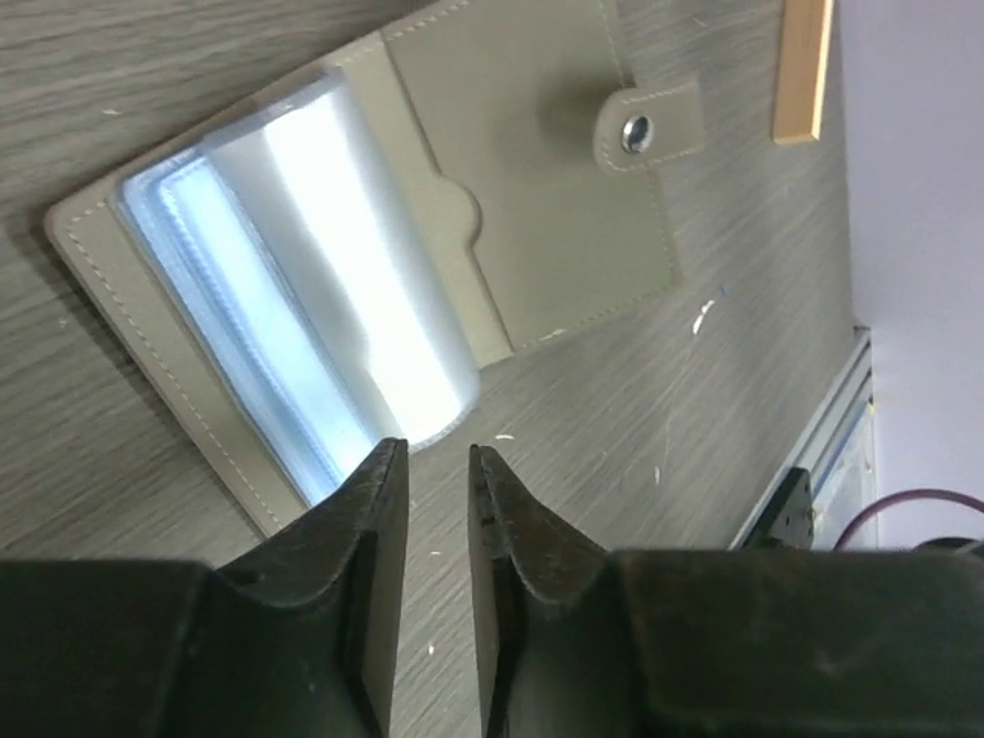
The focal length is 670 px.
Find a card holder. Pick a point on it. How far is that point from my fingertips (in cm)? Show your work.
Where the fingertips would meet: at (434, 453), depth ≈ 14.9 cm
Card holder: at (398, 222), depth ≈ 17.6 cm
Forward = object depth - fingertip depth = 17.6 - 14.9 = 2.7 cm
Right of the fingertips ≈ -1.0 cm
Down from the fingertips ≈ -5.8 cm
Total distance = sqrt(forward^2 + right^2 + down^2) = sqrt(2.7^2 + (-1.0)^2 + (-5.8)^2) = 6.5 cm
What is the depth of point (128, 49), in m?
0.141
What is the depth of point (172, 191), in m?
0.135
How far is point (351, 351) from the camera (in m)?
0.171
